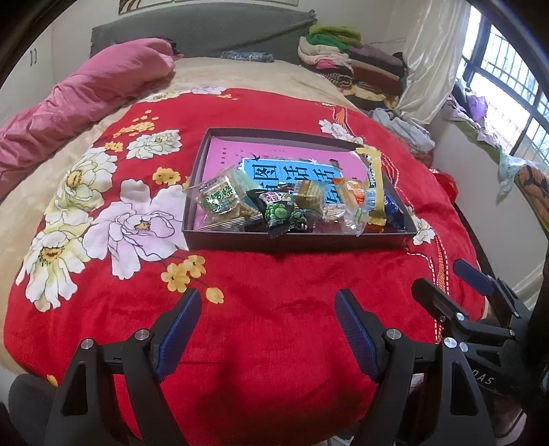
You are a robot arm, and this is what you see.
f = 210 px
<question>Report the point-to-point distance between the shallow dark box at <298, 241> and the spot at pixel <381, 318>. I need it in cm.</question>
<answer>~13.1 cm</answer>
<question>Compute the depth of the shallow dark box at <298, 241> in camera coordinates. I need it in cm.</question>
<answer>I'd estimate 22.2 cm.</answer>
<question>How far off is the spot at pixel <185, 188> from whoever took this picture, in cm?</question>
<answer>Maybe 26.3 cm.</answer>
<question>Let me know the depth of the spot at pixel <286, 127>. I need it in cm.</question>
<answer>Roughly 43.4 cm.</answer>
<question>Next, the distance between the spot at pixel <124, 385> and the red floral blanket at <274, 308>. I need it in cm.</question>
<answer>~16.8 cm</answer>
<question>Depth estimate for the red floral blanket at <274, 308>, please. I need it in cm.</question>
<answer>Roughly 19.5 cm from the viewpoint.</answer>
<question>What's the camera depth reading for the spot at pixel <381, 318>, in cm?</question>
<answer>20.3 cm or so.</answer>
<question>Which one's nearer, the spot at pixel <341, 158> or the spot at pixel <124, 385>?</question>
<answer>Looks like the spot at pixel <124, 385>.</answer>
